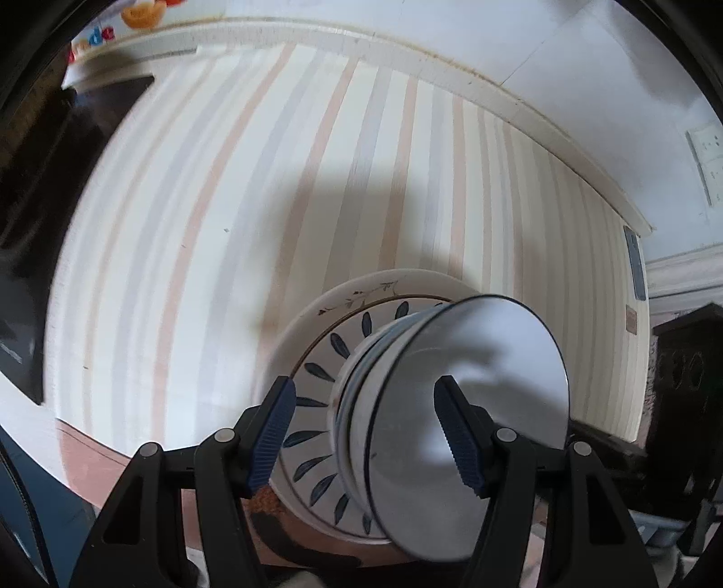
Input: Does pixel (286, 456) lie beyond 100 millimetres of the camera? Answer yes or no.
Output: yes
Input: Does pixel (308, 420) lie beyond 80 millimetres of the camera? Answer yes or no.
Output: yes
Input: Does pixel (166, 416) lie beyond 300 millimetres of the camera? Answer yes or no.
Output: no
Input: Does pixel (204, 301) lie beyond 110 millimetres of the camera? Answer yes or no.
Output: yes
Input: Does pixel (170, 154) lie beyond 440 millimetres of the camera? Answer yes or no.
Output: no
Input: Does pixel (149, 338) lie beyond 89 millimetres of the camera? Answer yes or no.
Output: yes
